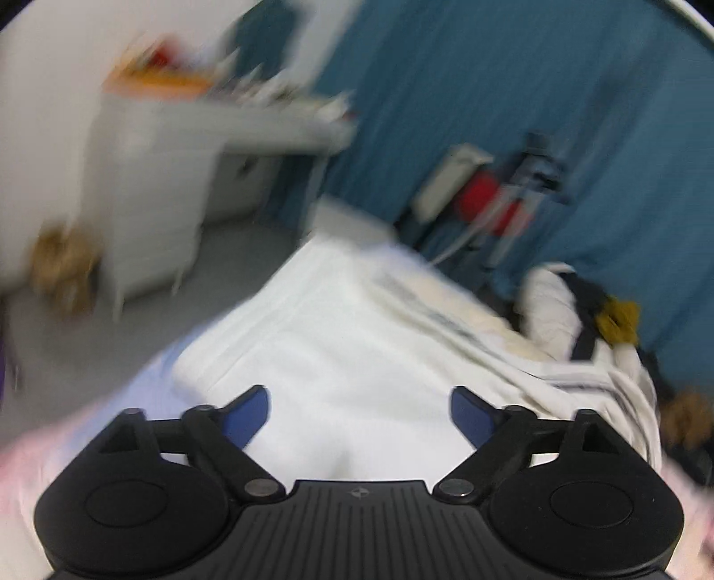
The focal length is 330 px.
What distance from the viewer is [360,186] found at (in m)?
1.80

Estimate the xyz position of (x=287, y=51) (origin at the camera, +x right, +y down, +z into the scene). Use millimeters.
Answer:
(-415, -1454, 1455)

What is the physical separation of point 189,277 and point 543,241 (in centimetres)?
173.9

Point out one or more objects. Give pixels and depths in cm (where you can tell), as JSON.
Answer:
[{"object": "white desk", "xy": [179, 179], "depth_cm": 94.5}, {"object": "white garment", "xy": [357, 339]}, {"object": "pastel bedspread", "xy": [147, 393]}]

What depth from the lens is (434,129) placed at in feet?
5.06

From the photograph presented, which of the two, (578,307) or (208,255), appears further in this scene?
(208,255)

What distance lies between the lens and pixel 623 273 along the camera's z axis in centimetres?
136.6

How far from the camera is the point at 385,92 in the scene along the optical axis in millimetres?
1558

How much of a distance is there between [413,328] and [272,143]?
3.691ft

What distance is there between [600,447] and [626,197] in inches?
72.49

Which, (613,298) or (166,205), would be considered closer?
(166,205)

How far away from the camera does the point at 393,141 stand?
164.2 cm

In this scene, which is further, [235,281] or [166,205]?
[235,281]

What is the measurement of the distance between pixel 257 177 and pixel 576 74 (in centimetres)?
194.1

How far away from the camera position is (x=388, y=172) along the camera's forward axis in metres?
1.71

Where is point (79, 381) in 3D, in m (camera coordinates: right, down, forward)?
(-0.906, 0.238, 0.771)

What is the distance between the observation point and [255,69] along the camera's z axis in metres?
1.34

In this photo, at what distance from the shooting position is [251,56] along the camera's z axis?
1.31m
